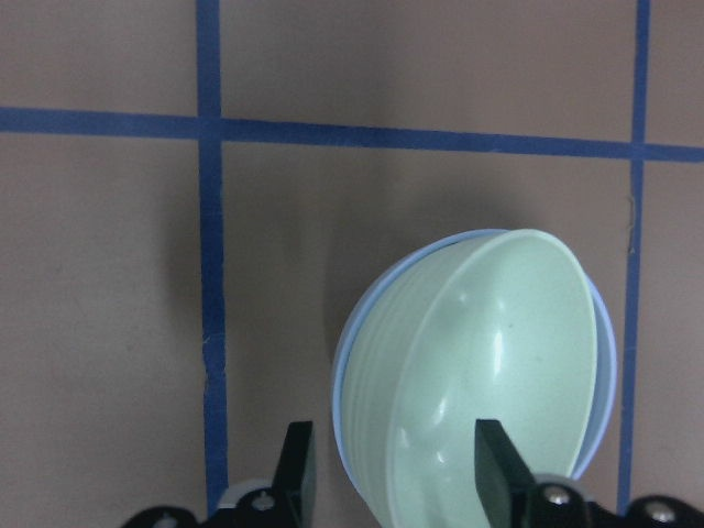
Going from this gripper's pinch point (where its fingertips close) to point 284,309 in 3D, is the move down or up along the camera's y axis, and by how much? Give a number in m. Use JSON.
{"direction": "up", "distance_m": 0.037}

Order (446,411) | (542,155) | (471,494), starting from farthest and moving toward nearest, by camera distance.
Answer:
(542,155) → (446,411) → (471,494)

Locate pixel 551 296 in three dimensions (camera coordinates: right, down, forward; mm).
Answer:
(91, 14, 236)

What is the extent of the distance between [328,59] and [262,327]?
0.13 meters

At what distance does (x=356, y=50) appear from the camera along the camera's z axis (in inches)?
9.55

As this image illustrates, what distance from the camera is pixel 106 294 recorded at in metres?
0.22

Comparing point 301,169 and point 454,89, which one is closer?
point 301,169

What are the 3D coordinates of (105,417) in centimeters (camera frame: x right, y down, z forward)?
(-10.9, 6.6, 22.2)

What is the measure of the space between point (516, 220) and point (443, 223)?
44mm

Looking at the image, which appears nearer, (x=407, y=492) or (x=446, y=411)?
(x=407, y=492)

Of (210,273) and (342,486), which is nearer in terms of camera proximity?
(210,273)

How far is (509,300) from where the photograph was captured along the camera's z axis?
246 millimetres

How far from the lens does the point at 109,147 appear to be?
0.21 metres

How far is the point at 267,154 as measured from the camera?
234mm

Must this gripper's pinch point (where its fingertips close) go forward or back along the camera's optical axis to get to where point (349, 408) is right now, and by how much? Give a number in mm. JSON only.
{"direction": "forward", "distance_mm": 30}

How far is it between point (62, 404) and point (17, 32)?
0.500 ft

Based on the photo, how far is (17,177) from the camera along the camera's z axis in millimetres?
205

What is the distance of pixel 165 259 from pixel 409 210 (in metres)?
0.12

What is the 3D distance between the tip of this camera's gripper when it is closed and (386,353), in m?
0.03

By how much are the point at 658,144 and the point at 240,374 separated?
0.27 metres

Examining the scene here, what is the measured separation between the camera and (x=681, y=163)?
30.9 cm

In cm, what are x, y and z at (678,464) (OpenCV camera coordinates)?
(20.8, 12.8, 32.8)

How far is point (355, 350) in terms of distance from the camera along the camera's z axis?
0.638ft

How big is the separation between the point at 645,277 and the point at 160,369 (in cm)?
27.7

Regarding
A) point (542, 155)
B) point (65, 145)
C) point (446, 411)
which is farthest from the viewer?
point (542, 155)

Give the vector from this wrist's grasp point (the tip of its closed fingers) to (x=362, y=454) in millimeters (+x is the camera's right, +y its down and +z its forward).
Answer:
(-10, 10, 22)

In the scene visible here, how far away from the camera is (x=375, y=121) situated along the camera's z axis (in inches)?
9.77
